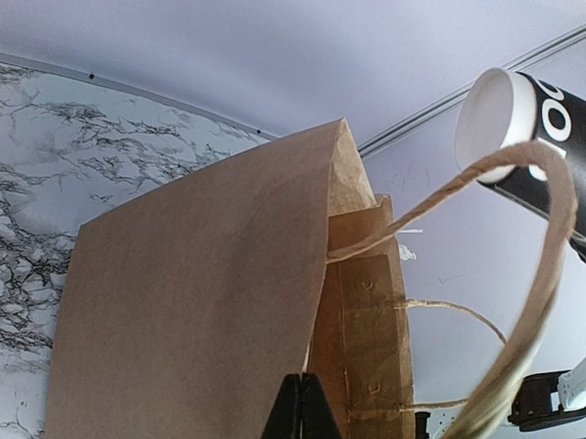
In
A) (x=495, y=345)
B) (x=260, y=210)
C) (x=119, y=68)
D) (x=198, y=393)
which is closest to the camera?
(x=198, y=393)

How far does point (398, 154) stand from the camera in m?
0.88

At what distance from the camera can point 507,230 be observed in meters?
0.66

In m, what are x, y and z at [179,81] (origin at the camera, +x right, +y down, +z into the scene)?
(-0.227, -0.275, 0.519)

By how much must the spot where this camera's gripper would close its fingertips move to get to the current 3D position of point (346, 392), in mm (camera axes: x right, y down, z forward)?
(33, 65, 103)

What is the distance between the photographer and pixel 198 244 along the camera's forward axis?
0.527ft

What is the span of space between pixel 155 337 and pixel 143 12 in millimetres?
469

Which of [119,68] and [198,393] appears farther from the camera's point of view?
[119,68]

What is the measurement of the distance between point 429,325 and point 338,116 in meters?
0.61

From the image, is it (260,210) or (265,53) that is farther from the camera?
(265,53)

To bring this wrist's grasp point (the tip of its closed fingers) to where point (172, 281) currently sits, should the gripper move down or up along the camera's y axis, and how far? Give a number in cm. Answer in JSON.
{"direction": "up", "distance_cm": 2.2}

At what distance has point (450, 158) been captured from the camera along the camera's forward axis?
2.550ft

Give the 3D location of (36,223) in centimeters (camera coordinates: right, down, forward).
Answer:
(-31.9, -0.2, 28.2)

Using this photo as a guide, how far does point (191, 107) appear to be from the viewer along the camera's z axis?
22.24 inches

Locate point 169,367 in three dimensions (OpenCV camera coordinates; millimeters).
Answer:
(-63, 70, 133)

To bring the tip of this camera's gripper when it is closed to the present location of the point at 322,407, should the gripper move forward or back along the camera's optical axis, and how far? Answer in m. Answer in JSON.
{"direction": "back", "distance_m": 0.022}

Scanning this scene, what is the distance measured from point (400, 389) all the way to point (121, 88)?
0.59m

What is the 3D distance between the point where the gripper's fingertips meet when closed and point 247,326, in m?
0.04

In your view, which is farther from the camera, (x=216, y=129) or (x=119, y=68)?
(x=216, y=129)

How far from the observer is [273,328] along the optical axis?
109 mm

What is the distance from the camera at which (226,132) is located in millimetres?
618

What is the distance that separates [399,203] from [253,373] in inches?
32.83

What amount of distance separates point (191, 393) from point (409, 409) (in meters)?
0.15

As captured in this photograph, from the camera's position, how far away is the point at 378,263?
21.9cm

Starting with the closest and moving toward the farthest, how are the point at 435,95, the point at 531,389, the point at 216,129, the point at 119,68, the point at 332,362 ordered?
the point at 332,362, the point at 531,389, the point at 119,68, the point at 216,129, the point at 435,95

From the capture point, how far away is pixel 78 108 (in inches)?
14.61

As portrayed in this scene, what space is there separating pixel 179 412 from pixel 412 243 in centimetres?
80.7
